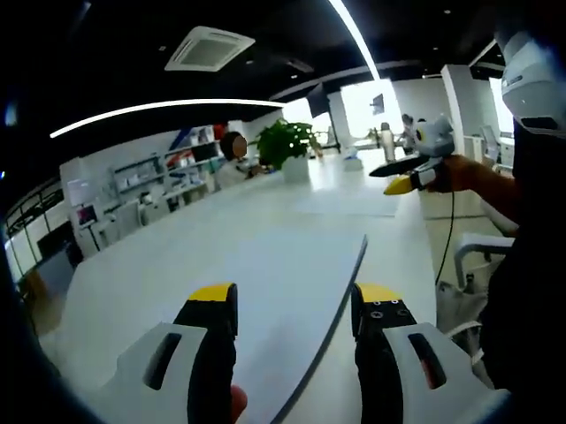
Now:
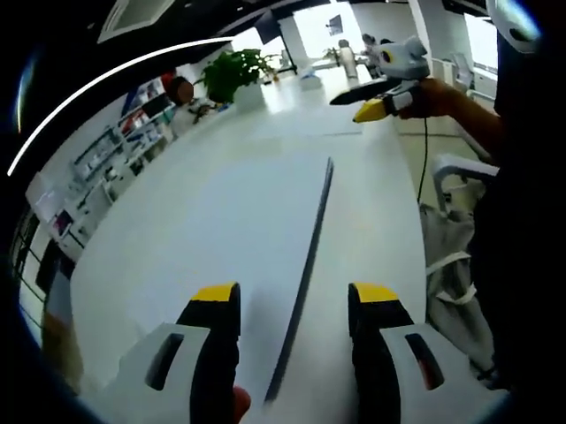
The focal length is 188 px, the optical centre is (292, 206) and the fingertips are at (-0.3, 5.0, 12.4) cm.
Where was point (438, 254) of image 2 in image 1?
[450, 325]
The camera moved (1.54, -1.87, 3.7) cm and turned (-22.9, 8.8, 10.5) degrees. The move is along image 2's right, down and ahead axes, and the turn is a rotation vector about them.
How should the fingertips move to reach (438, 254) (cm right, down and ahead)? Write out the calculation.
In image 1: (450, 325)
Lens distortion: too large to triangulate
Depth by eye ≈ 22.1 cm
Right of the camera ≈ 22.9 cm
Down from the camera ≈ 7.6 cm
From the fingertips = (right, down, depth) - fingertips = (22.9, 7.6, 22.1) - (-0.3, 5.0, 12.4) = (23.2, 2.6, 9.7) cm
If I closed now, would that point be between the fingertips? no
